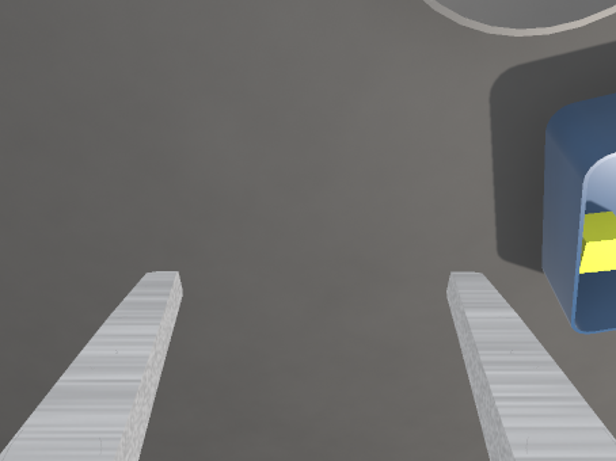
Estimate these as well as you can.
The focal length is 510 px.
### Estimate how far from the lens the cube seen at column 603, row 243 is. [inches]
About 11.1 in

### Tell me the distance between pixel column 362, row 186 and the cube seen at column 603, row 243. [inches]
About 5.4 in

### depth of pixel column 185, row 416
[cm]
About 44.8 cm

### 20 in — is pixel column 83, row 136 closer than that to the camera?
Yes

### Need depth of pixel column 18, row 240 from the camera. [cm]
About 31.9 cm

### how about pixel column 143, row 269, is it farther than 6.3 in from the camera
Yes

